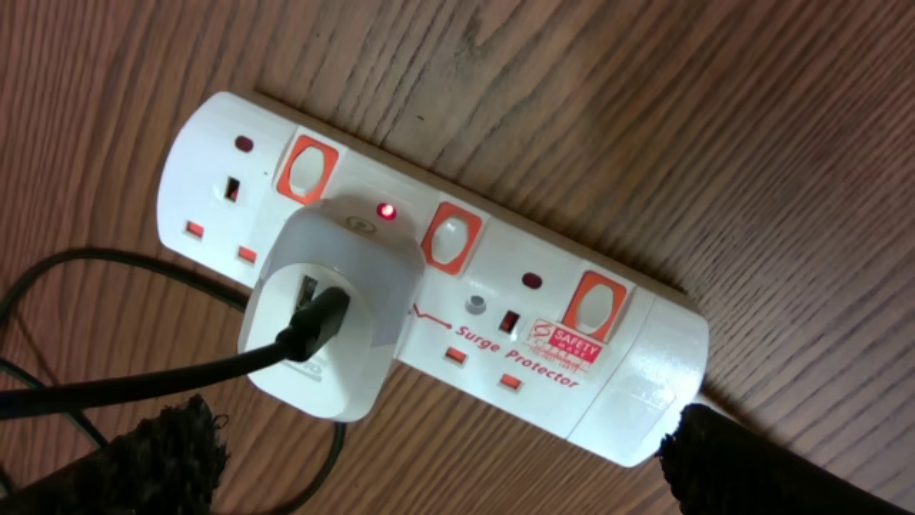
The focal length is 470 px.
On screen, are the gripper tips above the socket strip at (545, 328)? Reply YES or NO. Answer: NO.
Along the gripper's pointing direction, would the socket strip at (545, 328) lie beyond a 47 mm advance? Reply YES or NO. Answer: YES
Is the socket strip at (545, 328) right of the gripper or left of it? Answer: Right, no doubt.
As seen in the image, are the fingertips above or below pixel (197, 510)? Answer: In the image, the fingertips are above pixel (197, 510).
